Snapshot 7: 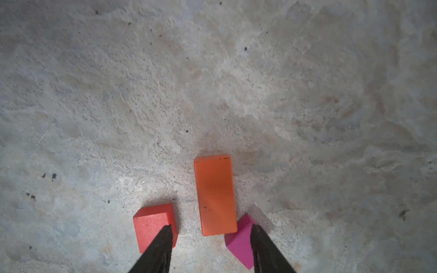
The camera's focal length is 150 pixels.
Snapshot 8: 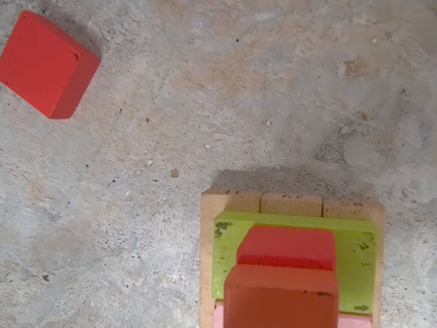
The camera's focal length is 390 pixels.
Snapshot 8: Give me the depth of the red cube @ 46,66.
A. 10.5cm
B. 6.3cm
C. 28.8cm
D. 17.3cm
D
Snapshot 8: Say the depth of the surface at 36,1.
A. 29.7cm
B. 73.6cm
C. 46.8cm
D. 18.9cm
D
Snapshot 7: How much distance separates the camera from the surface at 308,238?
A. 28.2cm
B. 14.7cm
B
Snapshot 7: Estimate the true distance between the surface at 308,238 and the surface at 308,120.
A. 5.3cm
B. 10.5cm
B
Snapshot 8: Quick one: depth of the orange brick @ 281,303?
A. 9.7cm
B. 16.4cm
A
